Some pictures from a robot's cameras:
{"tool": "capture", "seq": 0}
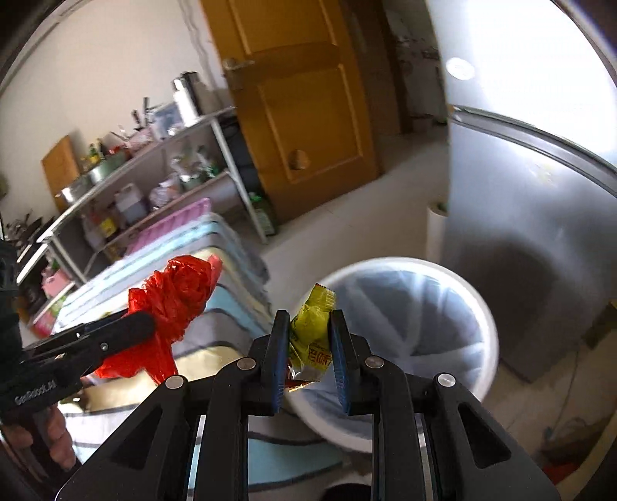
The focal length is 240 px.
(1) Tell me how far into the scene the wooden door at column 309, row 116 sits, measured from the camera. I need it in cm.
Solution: The depth of the wooden door at column 309, row 116 is 110.6 centimetres.
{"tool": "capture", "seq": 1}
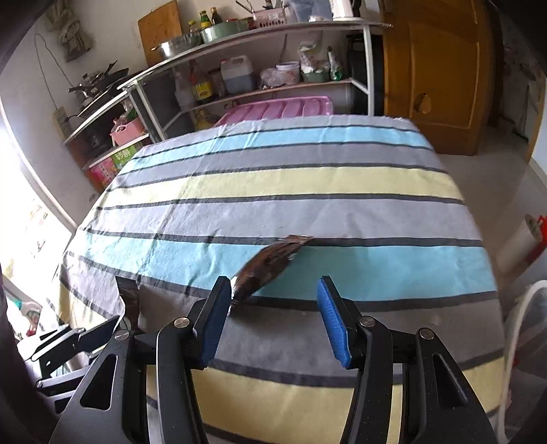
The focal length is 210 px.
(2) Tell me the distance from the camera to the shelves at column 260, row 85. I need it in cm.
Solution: By my estimate, the shelves at column 260, row 85 are 94.1 centimetres from the camera.
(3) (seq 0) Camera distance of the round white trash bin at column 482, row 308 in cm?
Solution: The range from the camera to the round white trash bin at column 482, row 308 is 21.0 centimetres.
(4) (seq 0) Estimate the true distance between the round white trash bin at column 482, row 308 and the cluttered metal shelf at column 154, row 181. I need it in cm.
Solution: Measured in 3D, the distance from the round white trash bin at column 482, row 308 to the cluttered metal shelf at column 154, row 181 is 156.4 centimetres.
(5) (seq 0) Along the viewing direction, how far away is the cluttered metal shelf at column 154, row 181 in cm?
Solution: The cluttered metal shelf at column 154, row 181 sits 117.0 centimetres from the camera.
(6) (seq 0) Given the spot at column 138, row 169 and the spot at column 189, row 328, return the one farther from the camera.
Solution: Between the spot at column 138, row 169 and the spot at column 189, row 328, the greater distance from the camera belongs to the spot at column 138, row 169.
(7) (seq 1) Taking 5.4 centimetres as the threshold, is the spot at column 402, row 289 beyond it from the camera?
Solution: Yes
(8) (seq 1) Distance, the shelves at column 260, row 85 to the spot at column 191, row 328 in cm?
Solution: The distance from the shelves at column 260, row 85 to the spot at column 191, row 328 is 119.0 centimetres.
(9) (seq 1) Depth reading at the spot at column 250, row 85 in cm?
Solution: The distance from the camera to the spot at column 250, row 85 is 92.4 centimetres.
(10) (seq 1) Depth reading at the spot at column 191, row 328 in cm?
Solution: The distance between the camera and the spot at column 191, row 328 comes out to 7.4 centimetres.
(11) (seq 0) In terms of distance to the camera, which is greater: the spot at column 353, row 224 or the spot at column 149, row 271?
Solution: As for the spot at column 353, row 224 and the spot at column 149, row 271, the farther away is the spot at column 353, row 224.
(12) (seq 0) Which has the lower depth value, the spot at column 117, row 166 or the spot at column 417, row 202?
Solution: Between the spot at column 117, row 166 and the spot at column 417, row 202, the one more in the foreground is the spot at column 117, row 166.
